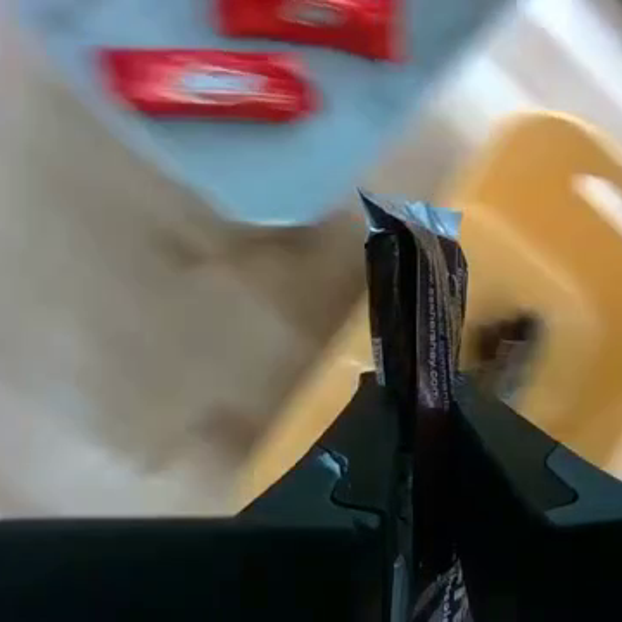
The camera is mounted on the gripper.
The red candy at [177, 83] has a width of 1 in.
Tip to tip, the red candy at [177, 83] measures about 3 in.
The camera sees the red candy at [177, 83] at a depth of 9 in.
